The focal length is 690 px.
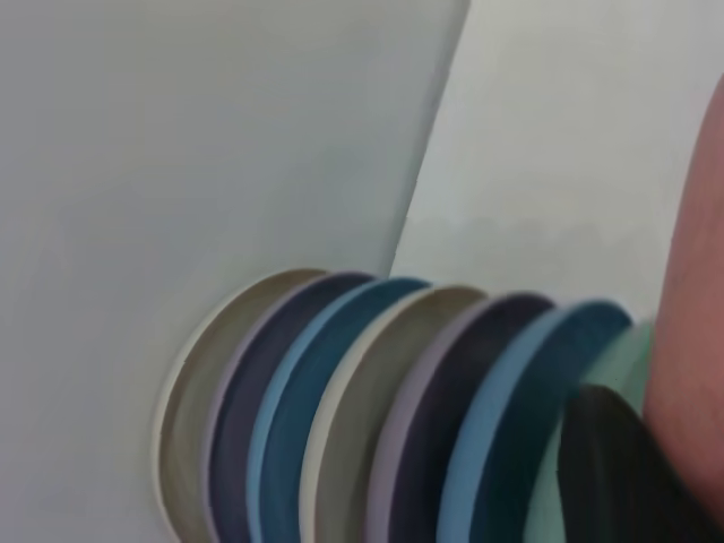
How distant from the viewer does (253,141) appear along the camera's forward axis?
393 millimetres

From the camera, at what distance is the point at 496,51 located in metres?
0.561

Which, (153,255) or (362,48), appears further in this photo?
(362,48)

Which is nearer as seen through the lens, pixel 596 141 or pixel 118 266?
pixel 118 266

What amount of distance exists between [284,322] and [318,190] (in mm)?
128

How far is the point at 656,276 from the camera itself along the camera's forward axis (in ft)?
1.472

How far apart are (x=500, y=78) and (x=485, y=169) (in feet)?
0.249

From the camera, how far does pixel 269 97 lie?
0.400m

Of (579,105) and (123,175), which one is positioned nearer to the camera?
(123,175)

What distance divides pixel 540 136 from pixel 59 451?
1.260 feet

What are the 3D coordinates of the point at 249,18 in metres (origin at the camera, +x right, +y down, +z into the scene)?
(-0.066, -0.144, 0.386)

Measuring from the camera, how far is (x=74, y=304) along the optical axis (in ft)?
1.045

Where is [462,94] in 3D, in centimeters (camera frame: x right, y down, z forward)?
(7.5, -15.1, 56.6)

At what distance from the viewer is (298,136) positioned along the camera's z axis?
42.1 cm

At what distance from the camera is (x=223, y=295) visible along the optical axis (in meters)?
0.381

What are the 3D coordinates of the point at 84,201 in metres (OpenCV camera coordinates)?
(-0.130, -0.035, 0.318)

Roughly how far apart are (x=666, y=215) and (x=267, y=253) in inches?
10.26

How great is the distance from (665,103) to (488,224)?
145mm

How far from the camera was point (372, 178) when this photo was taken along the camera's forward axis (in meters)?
0.481

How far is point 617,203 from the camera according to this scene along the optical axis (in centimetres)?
47.7

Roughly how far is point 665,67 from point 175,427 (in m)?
0.400
